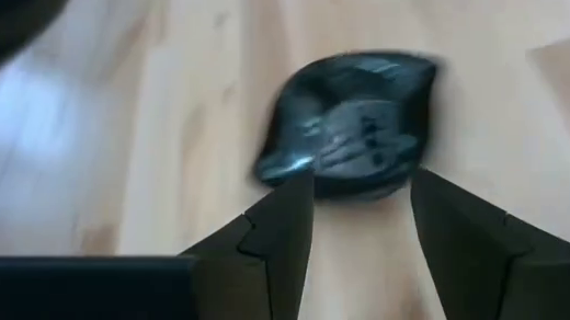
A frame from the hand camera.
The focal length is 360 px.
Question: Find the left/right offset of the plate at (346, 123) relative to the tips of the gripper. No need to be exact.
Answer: 3 millimetres left.

